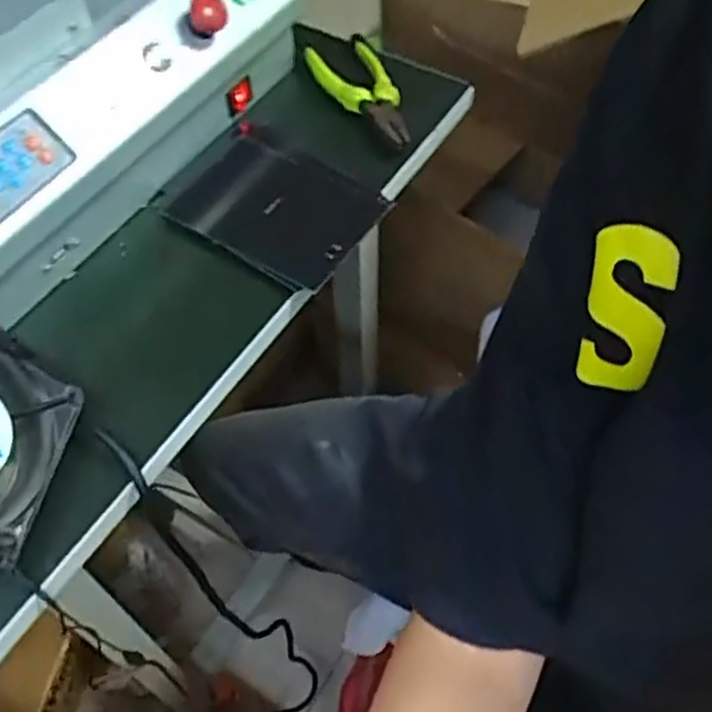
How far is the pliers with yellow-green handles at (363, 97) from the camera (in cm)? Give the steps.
Opposite edges: (306, 45), (401, 150)
Actual span: about 12.2 cm
Span in pixels = sqrt((401 - 306)^2 + (150 - 45)^2) = 142 px
Focal length: about 750 px
Depth = focal length * actual span / span in pixels = 750 * 12.2 / 142 = 64.4 cm
